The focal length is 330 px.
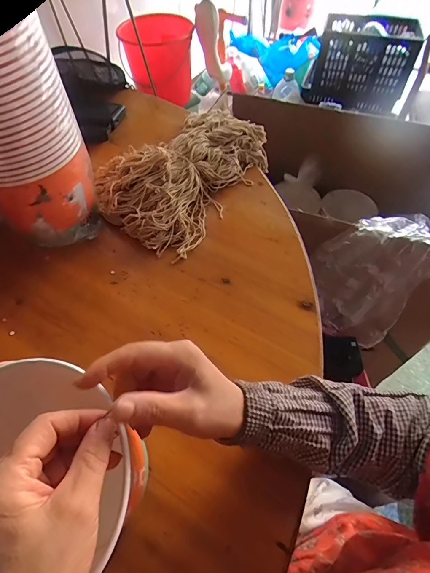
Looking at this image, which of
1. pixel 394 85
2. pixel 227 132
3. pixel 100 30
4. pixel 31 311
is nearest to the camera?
pixel 31 311

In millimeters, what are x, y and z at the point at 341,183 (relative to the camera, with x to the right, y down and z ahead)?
(500, -408, 1312)

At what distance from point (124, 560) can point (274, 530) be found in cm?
14.3

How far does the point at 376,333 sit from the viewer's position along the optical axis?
0.725 metres

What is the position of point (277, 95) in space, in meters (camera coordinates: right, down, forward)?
(0.326, -0.992, 1.723)

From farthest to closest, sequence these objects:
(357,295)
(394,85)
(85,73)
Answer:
(394,85)
(85,73)
(357,295)

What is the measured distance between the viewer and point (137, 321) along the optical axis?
0.449 metres

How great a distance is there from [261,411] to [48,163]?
37.7 cm

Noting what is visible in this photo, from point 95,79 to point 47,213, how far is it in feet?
1.554

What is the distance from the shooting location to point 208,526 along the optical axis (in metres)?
0.325

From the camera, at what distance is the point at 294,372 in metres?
0.406

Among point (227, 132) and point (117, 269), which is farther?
point (227, 132)

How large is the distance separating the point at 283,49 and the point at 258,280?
2159 millimetres

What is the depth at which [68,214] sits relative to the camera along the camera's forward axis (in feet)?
1.577

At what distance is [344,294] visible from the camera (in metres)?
0.666

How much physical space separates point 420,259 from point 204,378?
53.9 cm

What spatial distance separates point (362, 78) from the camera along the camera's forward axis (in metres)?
1.551

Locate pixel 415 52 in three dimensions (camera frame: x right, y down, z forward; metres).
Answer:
(0.911, -1.060, 1.503)

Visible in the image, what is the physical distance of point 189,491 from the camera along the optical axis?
340mm

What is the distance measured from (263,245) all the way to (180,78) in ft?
4.185

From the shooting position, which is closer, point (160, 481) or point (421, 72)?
point (160, 481)

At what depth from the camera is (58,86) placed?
0.389 meters
